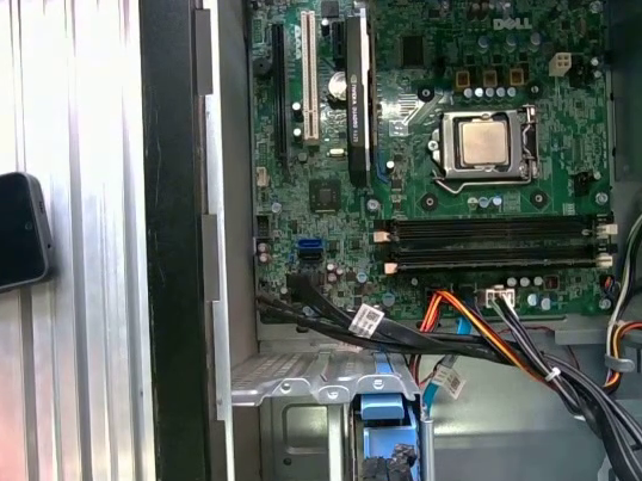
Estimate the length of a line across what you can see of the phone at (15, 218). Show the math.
Physical span: about 8.1 cm
Edges: (15, 172), (15, 288)
Span in the image = 288 - 172 = 116 px
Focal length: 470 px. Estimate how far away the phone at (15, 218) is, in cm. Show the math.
Depth = focal length * physical span / span in the image = 470 * 8.1 / 116 = 32.8 cm
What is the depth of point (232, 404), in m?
0.183
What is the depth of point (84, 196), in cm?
34.0
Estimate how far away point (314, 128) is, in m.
0.310
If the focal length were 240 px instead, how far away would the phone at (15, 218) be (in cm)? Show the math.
Depth = focal length * physical span / span in the image = 240 * 8.1 / 116 = 16.8 cm
